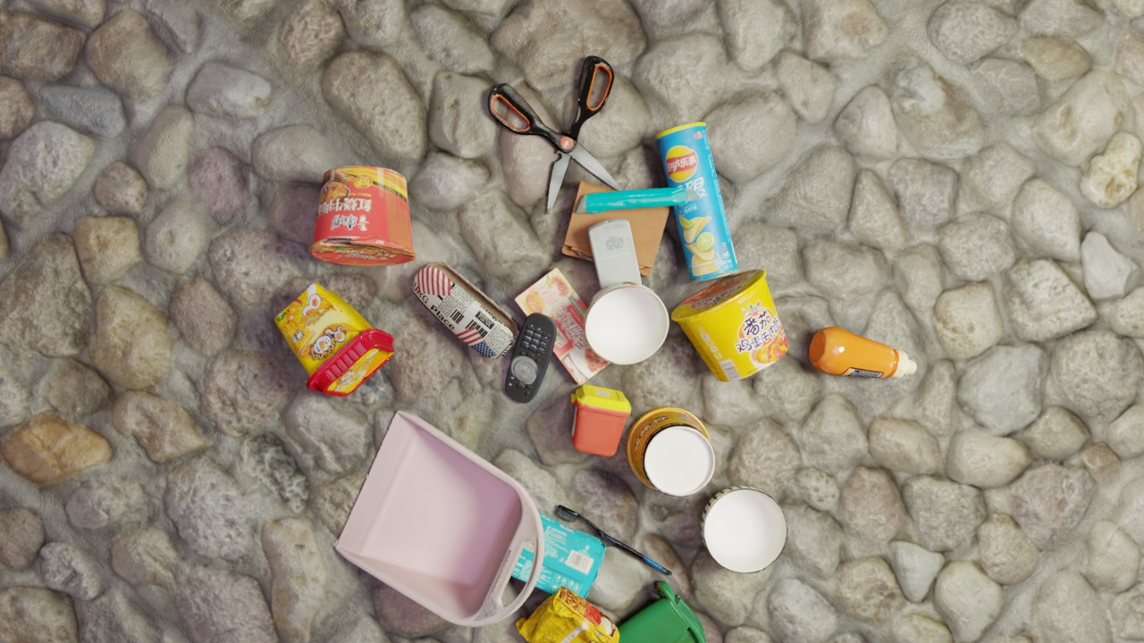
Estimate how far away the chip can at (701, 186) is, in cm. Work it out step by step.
Edge pixels: (679, 125), (714, 278)
True size across the view ≈ 21.6 cm
Apparent size = sqrt((714 - 679)^2 + (278 - 125)^2) = 157 px
Focal length ≈ 820 px
Depth = focal length * true size / apparent size = 820 * 21.6 / 157 = 112.8 cm
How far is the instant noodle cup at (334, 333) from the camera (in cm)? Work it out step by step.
Edge pixels: (293, 300), (366, 380)
True size across the view ≈ 14.5 cm
Apparent size = sqrt((366 - 293)^2 + (380 - 300)^2) = 108 px
Depth = focal length * true size / apparent size = 820 * 14.5 / 108 = 110.1 cm
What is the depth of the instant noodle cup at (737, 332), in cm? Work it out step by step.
Edge pixels: (679, 325), (766, 272)
True size across the view ≈ 13.7 cm
Apparent size = sqrt((766 - 679)^2 + (325 - 272)^2) = 102 px
Depth = focal length * true size / apparent size = 820 * 13.7 / 102 = 110.1 cm
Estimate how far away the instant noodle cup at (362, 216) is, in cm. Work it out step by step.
Edge pixels: (309, 251), (414, 251)
True size across the view ≈ 14.0 cm
Apparent size = 414 - 309 = 105 px
Depth = focal length * true size / apparent size = 820 * 14.0 / 105 = 109.3 cm
